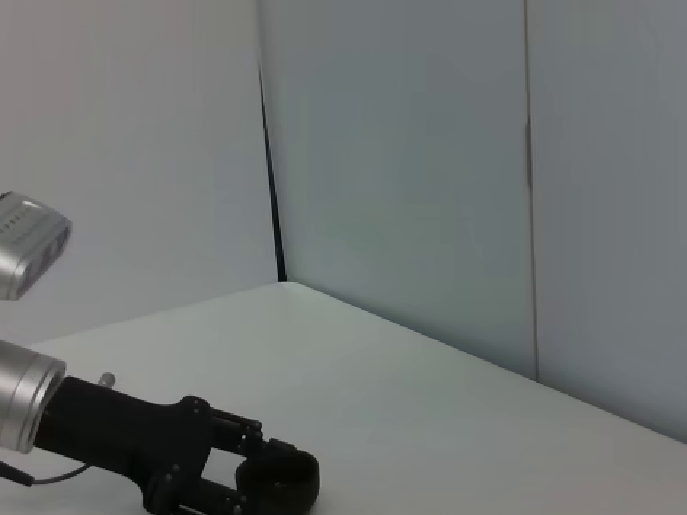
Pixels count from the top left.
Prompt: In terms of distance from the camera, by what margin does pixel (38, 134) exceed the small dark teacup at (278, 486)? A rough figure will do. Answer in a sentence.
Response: Pixel (38, 134) is farther by 33 centimeters.

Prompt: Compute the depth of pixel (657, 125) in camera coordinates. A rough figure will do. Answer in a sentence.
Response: Pixel (657, 125) sits about 56 centimeters away.

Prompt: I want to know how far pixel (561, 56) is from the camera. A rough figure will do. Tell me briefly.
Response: Around 61 centimeters.

